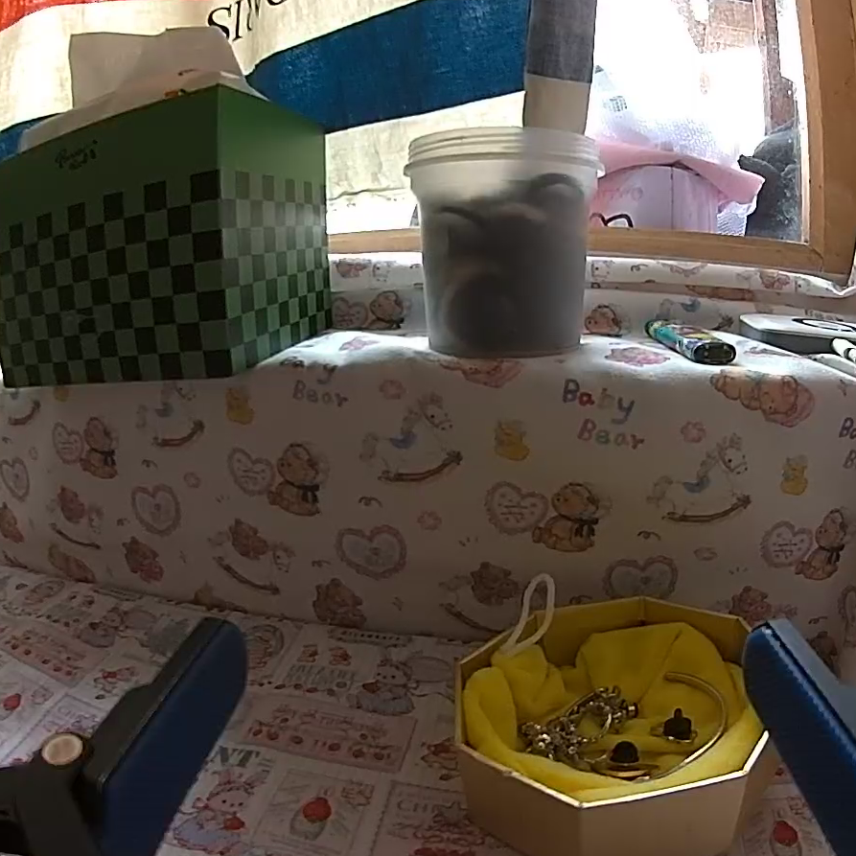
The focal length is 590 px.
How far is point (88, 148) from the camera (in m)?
0.201
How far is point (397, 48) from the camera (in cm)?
25.8
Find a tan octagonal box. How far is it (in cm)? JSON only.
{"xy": [589, 842], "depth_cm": 14.3}
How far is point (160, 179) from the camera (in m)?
0.207
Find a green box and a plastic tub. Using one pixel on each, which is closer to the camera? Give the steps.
Green box: pixel (157, 240), depth ≈ 21.7 cm
Plastic tub: pixel (503, 201), depth ≈ 24.1 cm
Depths: 21.7 < 24.1
Closer to the camera: green box
